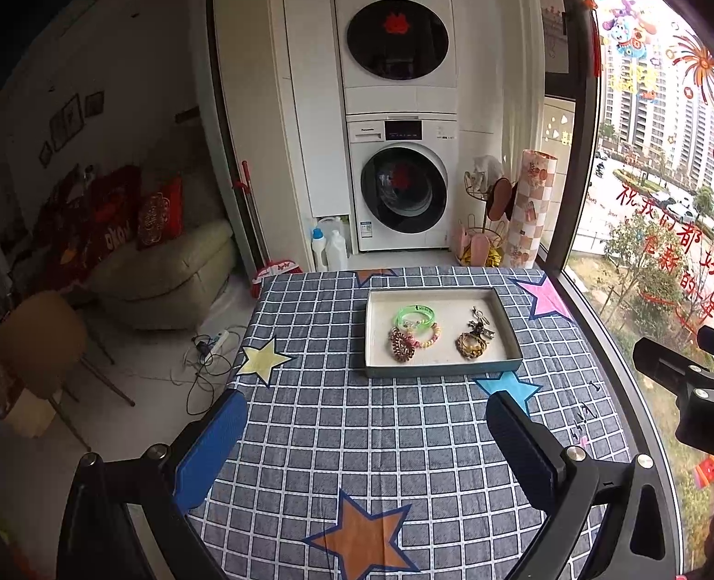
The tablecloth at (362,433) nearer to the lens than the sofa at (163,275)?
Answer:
yes
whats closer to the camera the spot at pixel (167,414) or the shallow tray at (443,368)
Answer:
the shallow tray at (443,368)
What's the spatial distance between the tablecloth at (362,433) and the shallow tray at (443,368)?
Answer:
173 millimeters
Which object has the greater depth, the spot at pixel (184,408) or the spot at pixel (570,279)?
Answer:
the spot at pixel (570,279)
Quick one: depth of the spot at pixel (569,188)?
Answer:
1017 millimeters
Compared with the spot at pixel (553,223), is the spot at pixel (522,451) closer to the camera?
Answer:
yes
